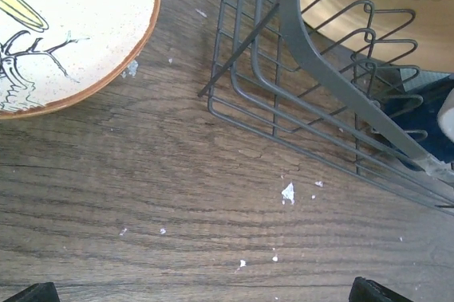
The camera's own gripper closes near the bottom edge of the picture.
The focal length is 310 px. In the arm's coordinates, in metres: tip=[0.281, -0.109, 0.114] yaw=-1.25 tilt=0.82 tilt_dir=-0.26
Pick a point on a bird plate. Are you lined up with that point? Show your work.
Bird plate: at (25, 54)
Going straight down, the gripper lands at: (112, 280)
Error right in the picture ~ -0.059 m
Error up in the picture ~ 0.122 m
Picture right, in the arm's axes = (cos(yaw), sin(yaw)) = (cos(-1.25), sin(-1.25)) = (0.315, -0.949)
Picture up, in the arm's axes = (-sin(yaw), cos(yaw)) = (0.949, 0.315)
Move = error right * picture right + error up * picture up = -0.059 * (0.315, -0.949) + 0.122 * (0.949, 0.315) = (0.097, 0.094) m
Target = tip + move = (0.281, -0.109) + (0.097, 0.094) = (0.378, -0.015) m
Distance to move = sqrt(0.097**2 + 0.094**2) = 0.135 m
Lined up (within 0.02 m)? 0.135 >= 0.02, so no
